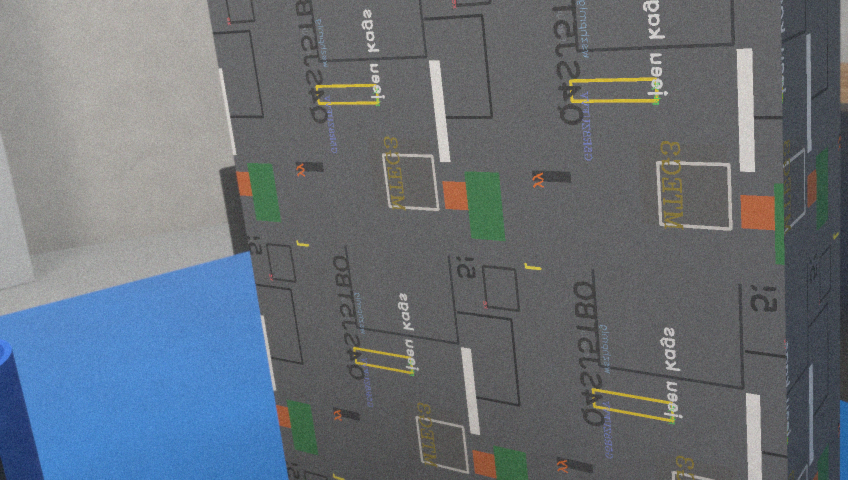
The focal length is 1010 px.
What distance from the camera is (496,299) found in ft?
1.000

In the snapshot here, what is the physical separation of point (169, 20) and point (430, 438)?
3427mm

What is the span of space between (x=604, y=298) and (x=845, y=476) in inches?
9.08

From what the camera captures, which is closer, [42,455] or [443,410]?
[443,410]

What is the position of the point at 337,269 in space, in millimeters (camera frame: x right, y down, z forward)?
(-29, 10, 340)

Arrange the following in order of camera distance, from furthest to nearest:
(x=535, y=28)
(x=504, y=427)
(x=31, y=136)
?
1. (x=31, y=136)
2. (x=504, y=427)
3. (x=535, y=28)

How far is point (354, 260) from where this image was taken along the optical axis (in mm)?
334

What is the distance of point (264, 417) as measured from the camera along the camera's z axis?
573 millimetres

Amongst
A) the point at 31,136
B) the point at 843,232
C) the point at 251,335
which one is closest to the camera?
the point at 843,232

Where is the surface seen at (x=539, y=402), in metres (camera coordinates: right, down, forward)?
(0.035, 0.050, 0.307)

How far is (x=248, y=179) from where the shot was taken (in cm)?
35.2

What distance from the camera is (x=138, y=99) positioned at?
3.582 m

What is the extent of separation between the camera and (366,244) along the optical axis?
0.329 meters

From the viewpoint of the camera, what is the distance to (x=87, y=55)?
350.9 centimetres

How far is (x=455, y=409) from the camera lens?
328mm

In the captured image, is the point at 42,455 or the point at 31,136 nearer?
the point at 42,455

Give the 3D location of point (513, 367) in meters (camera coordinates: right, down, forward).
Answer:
(0.027, 0.039, 0.309)

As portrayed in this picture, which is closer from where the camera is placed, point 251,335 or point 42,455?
point 42,455

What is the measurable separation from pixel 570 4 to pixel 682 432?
4.79 inches

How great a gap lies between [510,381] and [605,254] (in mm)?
57

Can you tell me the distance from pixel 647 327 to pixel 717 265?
2.8 cm

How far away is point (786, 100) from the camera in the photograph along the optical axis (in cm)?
24.1

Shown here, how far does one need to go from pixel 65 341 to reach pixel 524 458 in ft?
1.677
